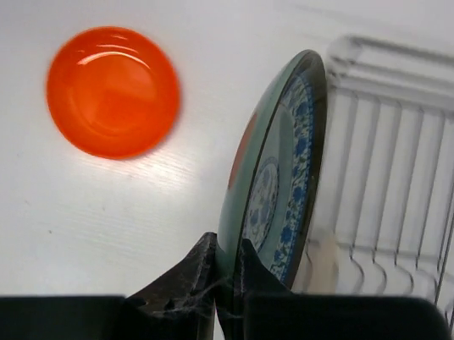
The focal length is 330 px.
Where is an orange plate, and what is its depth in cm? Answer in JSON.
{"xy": [113, 92], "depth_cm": 39.0}
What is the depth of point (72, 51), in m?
0.379
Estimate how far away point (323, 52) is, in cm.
42.1
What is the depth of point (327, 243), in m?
0.440
